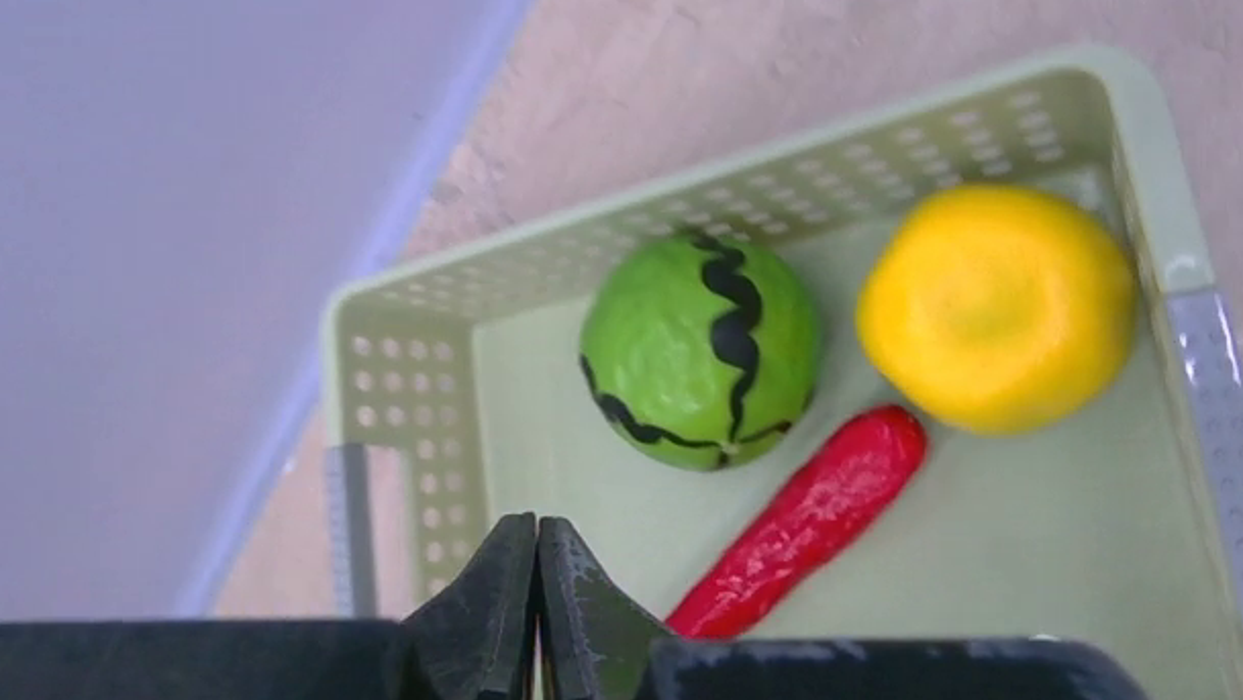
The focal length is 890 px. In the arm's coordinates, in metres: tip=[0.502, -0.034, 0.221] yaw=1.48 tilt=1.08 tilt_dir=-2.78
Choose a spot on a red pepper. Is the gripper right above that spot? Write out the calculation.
Red pepper: at (833, 496)
Where the gripper would land: (895, 507)
Offset right in the picture: about -0.015 m
Offset up in the picture: about 0.004 m
Picture right, in the arm's axes = (cos(yaw), sin(yaw)) = (cos(1.48), sin(1.48)) = (0.091, 0.996)
Picture up, in the arm's axes = (-sin(yaw), cos(yaw)) = (-0.996, 0.091)
Move = offset right * picture right + offset up * picture up = -0.015 * (0.091, 0.996) + 0.004 * (-0.996, 0.091) = (-0.005, -0.015) m
Goal = tip + move = (0.502, -0.034) + (-0.005, -0.015) = (0.497, -0.049) m
Distance to move = sqrt((-0.005)^2 + (-0.015)^2) = 0.016 m
Lined up (within 0.02 m)? 0.016 < 0.02, so yes
